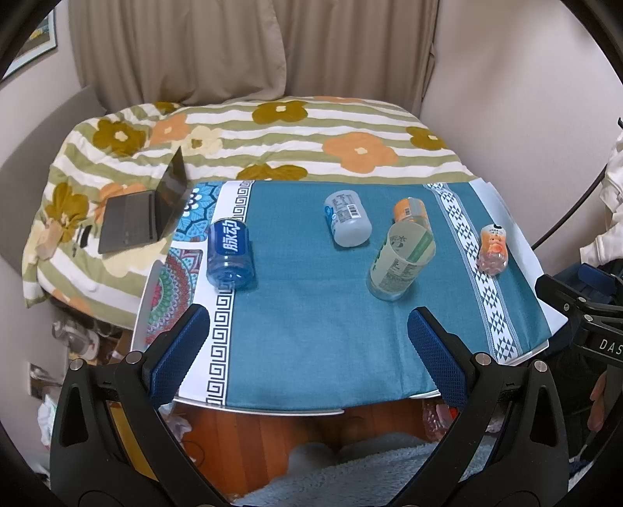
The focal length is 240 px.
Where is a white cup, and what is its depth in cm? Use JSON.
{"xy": [346, 222], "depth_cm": 34.3}
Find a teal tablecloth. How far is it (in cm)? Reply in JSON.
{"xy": [311, 312], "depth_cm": 31.9}
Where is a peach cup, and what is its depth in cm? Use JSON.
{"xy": [492, 249], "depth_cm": 32.9}
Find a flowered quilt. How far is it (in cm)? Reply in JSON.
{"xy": [311, 148], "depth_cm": 86.8}
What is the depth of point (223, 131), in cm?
94.4
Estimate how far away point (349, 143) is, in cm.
90.1
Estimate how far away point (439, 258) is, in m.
0.379
